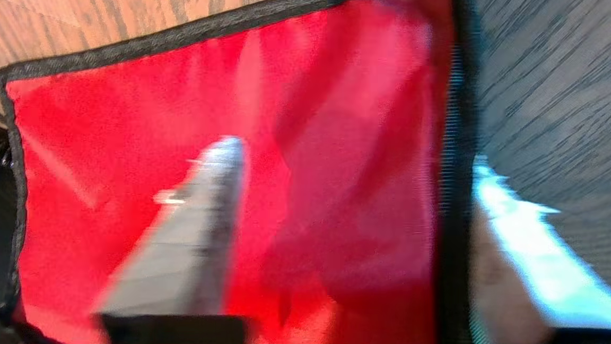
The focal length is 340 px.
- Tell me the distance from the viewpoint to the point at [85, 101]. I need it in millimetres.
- 194 mm.
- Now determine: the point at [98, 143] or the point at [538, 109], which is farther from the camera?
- The point at [98, 143].
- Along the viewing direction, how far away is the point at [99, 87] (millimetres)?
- 190 mm.
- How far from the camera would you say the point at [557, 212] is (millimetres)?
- 187 mm.
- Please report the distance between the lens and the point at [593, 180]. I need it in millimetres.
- 167 mm.
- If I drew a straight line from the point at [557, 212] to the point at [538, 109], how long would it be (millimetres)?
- 69 mm.
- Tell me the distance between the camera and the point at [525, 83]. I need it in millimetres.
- 147 mm.
